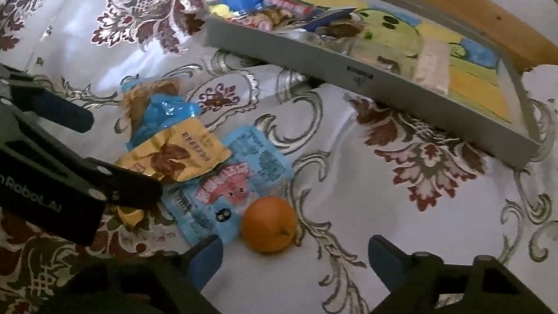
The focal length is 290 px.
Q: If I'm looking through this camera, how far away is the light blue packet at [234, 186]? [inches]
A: 8 inches, roughly.
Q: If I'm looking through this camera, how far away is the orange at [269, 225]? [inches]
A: 7 inches, roughly.
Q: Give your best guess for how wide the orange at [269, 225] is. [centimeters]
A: Around 4 centimeters across.
